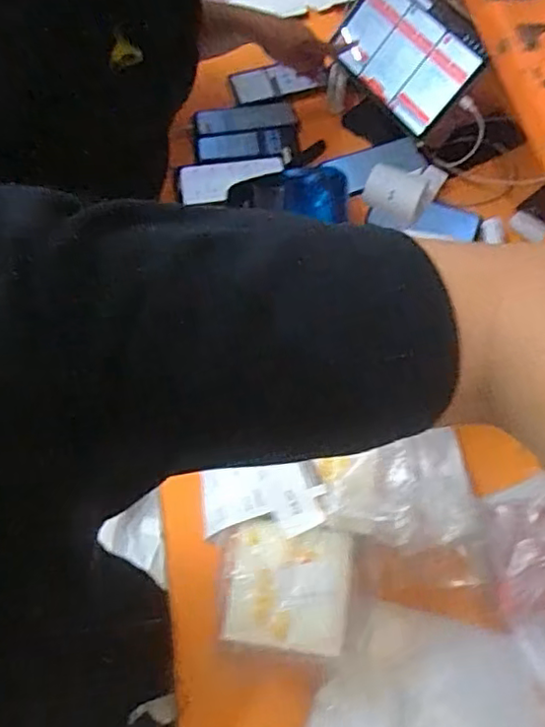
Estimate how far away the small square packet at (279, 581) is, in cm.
55.7
